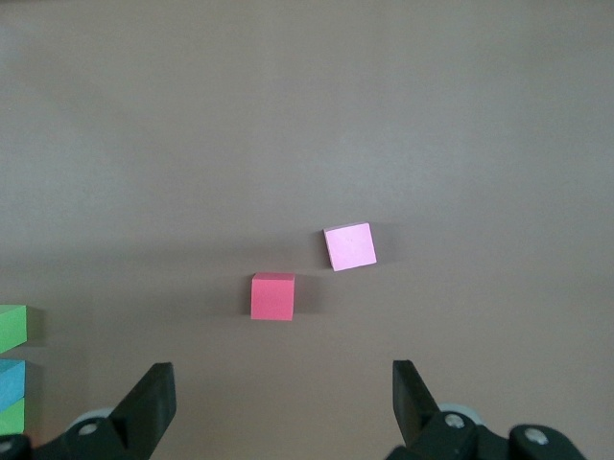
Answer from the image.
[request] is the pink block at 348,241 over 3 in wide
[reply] no
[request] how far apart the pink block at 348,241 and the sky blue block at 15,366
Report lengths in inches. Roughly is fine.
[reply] ~22 in
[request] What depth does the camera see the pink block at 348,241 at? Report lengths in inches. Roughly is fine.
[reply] ~21 in
